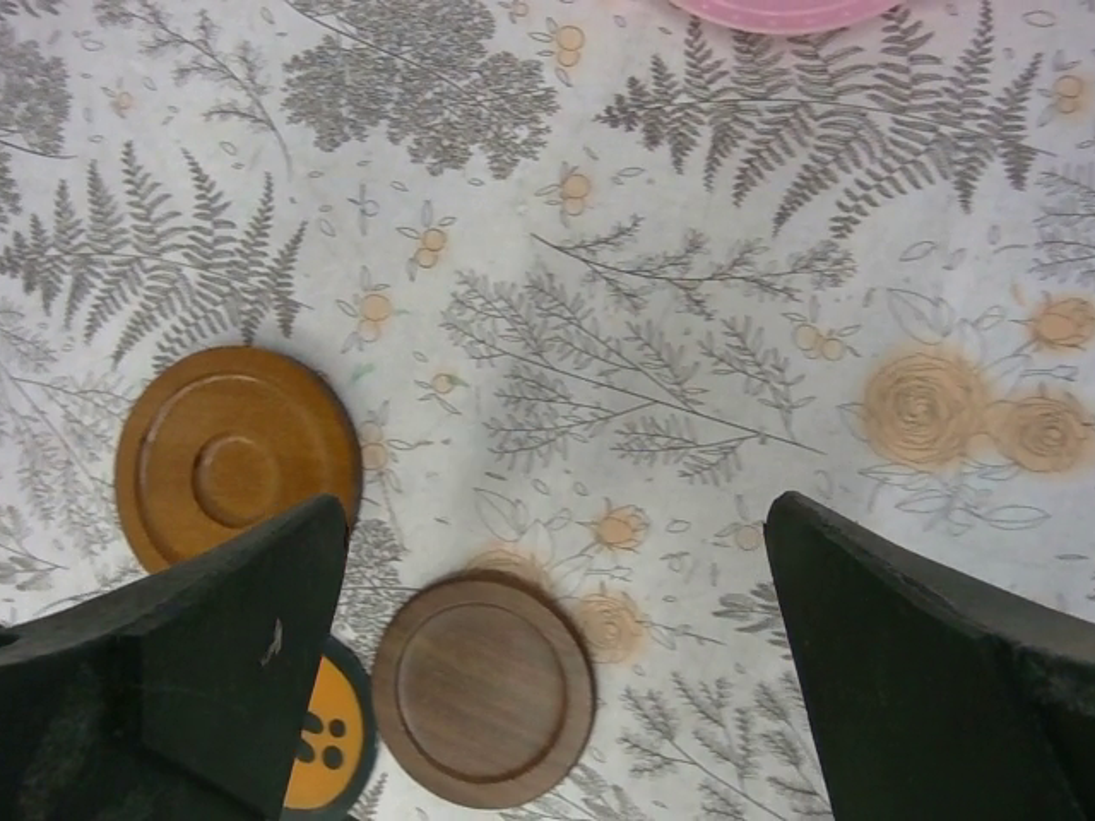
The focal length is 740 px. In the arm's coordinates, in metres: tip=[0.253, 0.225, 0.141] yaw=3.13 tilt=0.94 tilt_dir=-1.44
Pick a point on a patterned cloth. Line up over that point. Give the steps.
Patterned cloth: at (681, 265)
Spot straight below the gripper: (629, 483)
Gap right in the image ≈ 0.021 m
Gap up in the image ≈ 0.082 m
Image right, in the arm's axes = (cos(yaw), sin(yaw)) = (cos(3.13), sin(3.13)) = (-1.000, 0.012)
Image up, in the arm's axes = (-sin(yaw), cos(yaw)) = (-0.012, -1.000)
Move = gap right × image right + gap up × image up = 0.021 × (-1.000, 0.012) + 0.082 × (-0.012, -1.000) = (-0.022, -0.082) m
Target = tip + move = (0.253, 0.225) + (-0.022, -0.082) = (0.231, 0.143) m
Length of the move = √((-0.022)² + (-0.082)²) = 0.085 m
Already lined up (within 0.02 m)? 0.085 ≥ 0.02, so no
